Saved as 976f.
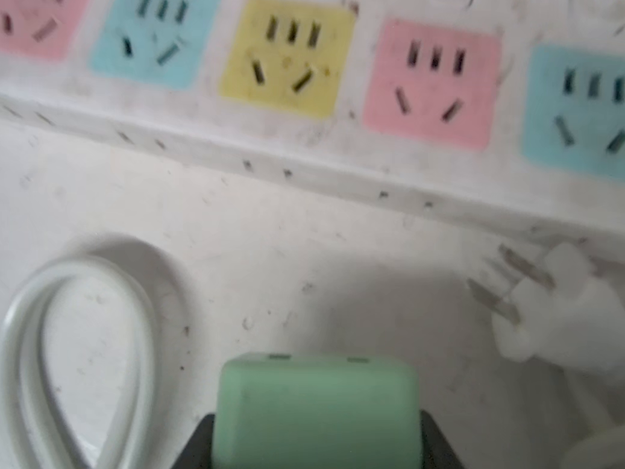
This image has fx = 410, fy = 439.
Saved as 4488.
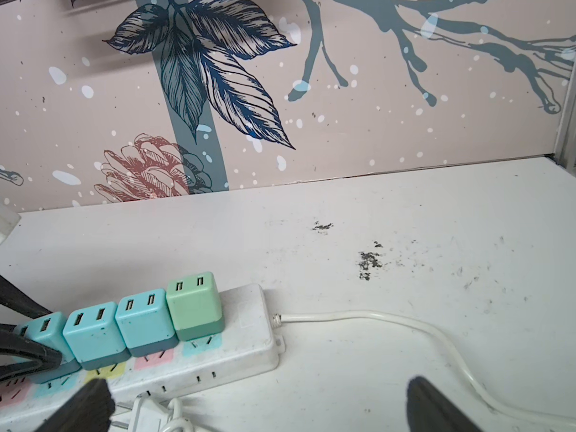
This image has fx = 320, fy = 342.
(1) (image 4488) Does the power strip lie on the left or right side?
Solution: left
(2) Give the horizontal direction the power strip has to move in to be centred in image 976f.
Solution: left
